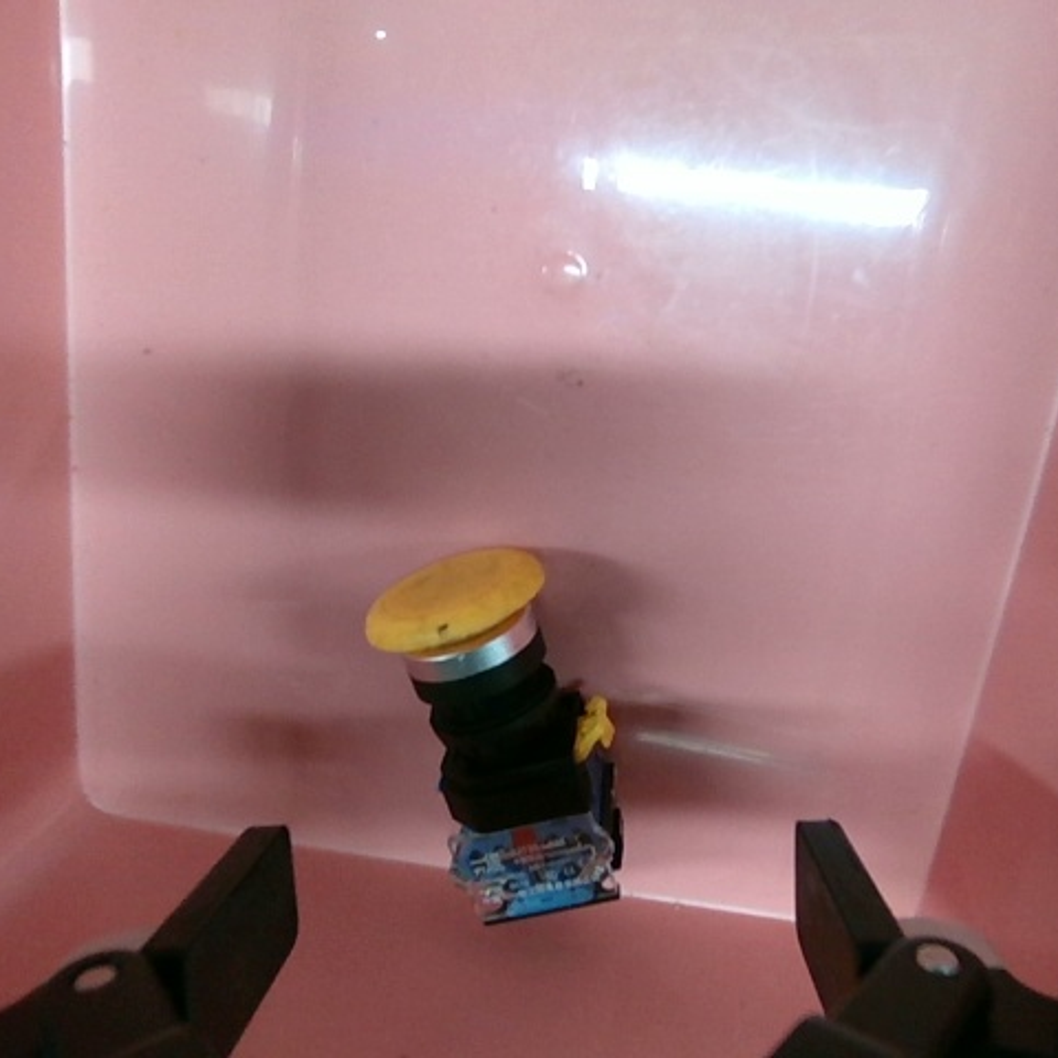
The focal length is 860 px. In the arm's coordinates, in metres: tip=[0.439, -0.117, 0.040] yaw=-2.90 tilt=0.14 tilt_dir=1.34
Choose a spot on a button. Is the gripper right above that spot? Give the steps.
Button: pixel (483, 715)
Spot straight below the gripper: (555, 795)
Offset right in the image ~ -0.015 m
Offset up in the image ~ 0.019 m
Image right, in the arm's axes = (cos(yaw), sin(yaw)) = (cos(-2.90), sin(-2.90)) = (-0.971, -0.239)
Image up, in the arm's axes = (-sin(yaw), cos(yaw)) = (0.239, -0.971)
Move = offset right * image right + offset up * image up = -0.015 * (-0.971, -0.239) + 0.019 * (0.239, -0.971) = (0.019, -0.015) m
Target = tip + move = (0.439, -0.117) + (0.019, -0.015) = (0.458, -0.132) m
Distance to move = sqrt(0.019**2 + (-0.015)**2) = 0.024 m
Lined up (within 0.02 m)? 0.024 >= 0.02, so no
